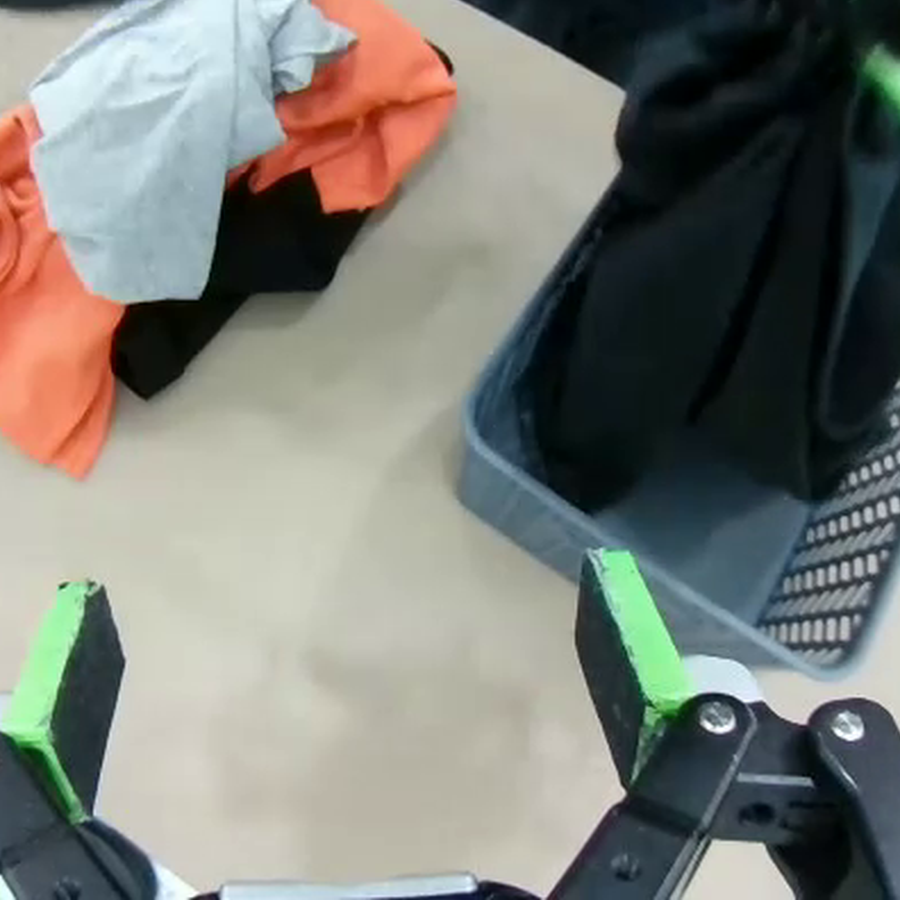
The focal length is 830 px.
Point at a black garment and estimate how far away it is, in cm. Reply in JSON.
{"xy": [280, 246], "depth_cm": 48.5}
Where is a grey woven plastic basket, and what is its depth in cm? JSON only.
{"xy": [760, 576], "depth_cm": 45.2}
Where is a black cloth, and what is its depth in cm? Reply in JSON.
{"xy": [730, 137], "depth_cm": 24.2}
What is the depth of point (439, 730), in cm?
41.8
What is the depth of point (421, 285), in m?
0.515
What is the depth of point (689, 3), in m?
0.684
